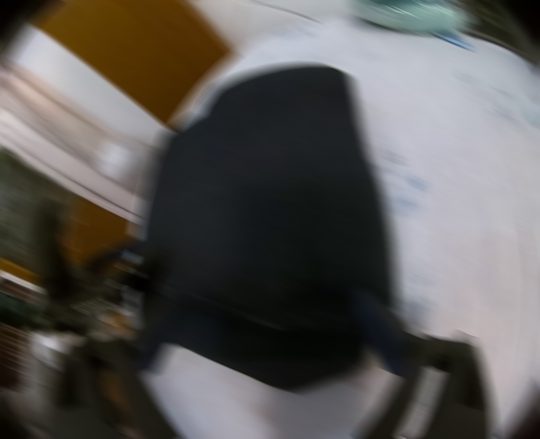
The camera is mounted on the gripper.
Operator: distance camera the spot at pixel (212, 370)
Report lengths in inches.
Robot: 6
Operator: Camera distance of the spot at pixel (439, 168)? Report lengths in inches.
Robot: 5
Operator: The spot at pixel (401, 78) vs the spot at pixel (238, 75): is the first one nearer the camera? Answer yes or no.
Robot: Yes.
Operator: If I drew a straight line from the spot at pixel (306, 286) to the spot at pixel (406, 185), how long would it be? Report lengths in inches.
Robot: 4
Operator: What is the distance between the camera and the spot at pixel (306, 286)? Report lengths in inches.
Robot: 6
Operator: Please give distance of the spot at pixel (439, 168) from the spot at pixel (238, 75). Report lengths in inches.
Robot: 16
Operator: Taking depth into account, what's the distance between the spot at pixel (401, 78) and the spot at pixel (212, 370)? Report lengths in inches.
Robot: 15
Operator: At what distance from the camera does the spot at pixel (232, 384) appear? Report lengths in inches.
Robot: 6
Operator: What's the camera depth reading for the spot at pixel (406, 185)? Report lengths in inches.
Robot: 5
